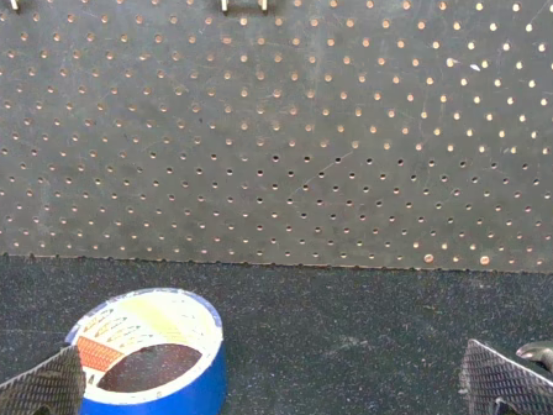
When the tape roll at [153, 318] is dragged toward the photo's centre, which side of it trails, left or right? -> left
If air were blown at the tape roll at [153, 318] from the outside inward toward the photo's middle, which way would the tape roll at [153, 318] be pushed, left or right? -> right
